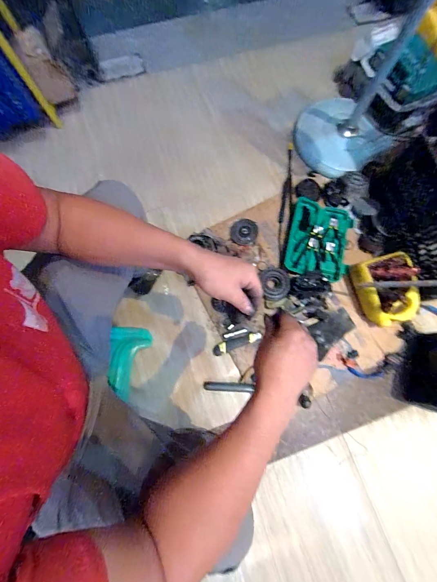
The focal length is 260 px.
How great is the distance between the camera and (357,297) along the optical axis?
867 millimetres

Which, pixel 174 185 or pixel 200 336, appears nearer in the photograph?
pixel 200 336

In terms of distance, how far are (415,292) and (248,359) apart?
0.58 m

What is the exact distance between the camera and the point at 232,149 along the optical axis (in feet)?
3.62

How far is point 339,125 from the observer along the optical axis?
1.04 metres

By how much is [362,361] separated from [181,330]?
61.5cm

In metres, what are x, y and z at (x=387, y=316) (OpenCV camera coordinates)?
(0.540, 0.081, 0.816)

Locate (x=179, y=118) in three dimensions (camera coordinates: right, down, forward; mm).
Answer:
(-175, -784, 1160)

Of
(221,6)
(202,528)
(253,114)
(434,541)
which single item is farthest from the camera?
(221,6)

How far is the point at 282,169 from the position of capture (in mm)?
1043

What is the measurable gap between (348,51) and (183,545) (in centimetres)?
170.4

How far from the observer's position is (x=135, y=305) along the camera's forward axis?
2.923 ft

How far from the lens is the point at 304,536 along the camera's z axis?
0.72m

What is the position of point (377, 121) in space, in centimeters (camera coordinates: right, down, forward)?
(65.2, -69.3, 104.5)

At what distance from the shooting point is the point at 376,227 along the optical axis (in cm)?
94.4

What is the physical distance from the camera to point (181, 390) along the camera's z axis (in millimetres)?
823

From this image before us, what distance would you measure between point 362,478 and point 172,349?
706 mm

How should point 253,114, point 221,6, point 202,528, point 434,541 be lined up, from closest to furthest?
point 202,528 → point 434,541 → point 253,114 → point 221,6

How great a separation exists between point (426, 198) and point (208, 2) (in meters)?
1.33

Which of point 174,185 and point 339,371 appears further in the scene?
point 174,185

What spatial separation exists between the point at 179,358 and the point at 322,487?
0.58 meters

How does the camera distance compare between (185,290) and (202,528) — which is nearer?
(202,528)

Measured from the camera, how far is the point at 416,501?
0.77 metres
